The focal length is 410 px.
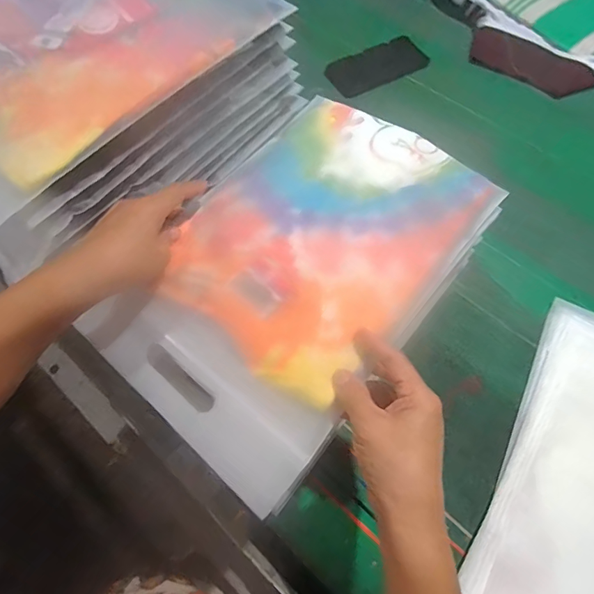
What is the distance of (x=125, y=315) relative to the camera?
368mm

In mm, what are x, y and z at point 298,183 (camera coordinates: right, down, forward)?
(1, -113, 409)

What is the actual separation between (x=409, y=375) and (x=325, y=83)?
1.814 feet

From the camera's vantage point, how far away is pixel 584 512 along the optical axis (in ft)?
1.326

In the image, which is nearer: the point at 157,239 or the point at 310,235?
the point at 157,239

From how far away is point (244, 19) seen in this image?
0.373 m

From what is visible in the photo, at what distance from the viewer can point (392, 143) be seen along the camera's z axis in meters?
0.423

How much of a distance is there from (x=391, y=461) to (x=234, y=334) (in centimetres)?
15.9

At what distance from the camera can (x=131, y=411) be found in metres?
0.445

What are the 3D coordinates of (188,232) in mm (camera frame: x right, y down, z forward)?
(-105, -62, 398)

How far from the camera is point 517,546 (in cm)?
38.9

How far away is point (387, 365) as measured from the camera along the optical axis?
1.025 feet

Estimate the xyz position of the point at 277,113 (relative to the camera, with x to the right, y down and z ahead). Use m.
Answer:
(-0.023, -0.216, 0.484)

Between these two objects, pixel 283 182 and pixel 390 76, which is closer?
pixel 283 182

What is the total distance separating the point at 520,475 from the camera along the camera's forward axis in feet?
1.360

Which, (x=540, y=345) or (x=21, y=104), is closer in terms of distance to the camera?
(x=21, y=104)

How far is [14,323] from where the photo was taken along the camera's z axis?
0.279 metres

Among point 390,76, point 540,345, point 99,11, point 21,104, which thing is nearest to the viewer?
point 21,104

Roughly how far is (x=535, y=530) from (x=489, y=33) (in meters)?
0.756

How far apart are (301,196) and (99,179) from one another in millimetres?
180

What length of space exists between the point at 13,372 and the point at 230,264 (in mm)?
183

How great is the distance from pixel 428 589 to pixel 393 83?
0.695m

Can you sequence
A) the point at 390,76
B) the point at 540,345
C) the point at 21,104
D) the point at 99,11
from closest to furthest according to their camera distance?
1. the point at 21,104
2. the point at 99,11
3. the point at 540,345
4. the point at 390,76
